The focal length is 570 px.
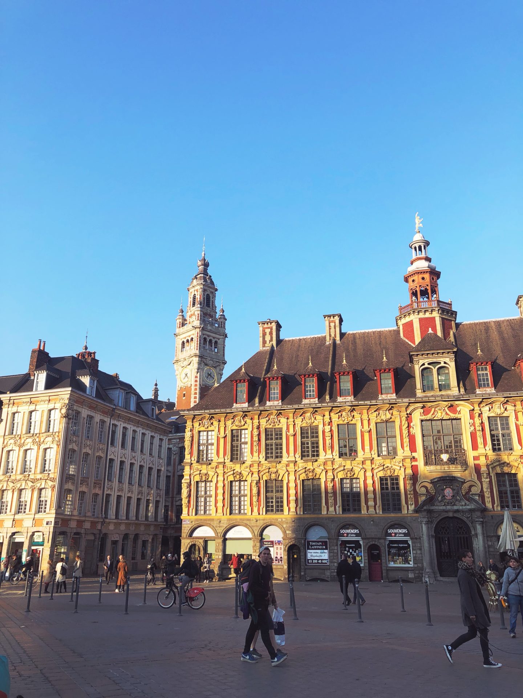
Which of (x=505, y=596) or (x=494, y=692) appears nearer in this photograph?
(x=494, y=692)

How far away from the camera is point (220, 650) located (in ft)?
37.3

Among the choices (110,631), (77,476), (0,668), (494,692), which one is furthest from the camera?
(77,476)

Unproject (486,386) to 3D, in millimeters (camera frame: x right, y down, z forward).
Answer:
(14880, 2482, 37656)

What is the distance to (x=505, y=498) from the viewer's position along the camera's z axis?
3534 centimetres

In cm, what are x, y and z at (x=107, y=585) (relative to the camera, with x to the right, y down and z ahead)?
(-874, 1340, 3234)

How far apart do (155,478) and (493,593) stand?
4390cm

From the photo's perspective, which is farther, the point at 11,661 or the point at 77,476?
the point at 77,476

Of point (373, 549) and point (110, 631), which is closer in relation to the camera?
point (110, 631)

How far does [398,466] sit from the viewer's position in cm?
3734

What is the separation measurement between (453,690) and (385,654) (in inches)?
114

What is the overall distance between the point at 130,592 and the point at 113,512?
961 inches

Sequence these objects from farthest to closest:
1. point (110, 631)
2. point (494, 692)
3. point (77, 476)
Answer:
1. point (77, 476)
2. point (110, 631)
3. point (494, 692)

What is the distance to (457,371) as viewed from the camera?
128 feet

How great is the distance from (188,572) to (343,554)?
19.9 metres

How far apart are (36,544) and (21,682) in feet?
121

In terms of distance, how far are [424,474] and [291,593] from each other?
21.8 metres

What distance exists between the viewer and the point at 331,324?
4597 centimetres

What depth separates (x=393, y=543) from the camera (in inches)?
1426

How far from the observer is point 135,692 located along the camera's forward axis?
8.04 metres

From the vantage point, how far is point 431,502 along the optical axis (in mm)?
35844

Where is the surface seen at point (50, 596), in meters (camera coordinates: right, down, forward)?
(-9.12, 10.69, 24.62)

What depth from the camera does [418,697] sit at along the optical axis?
791 centimetres
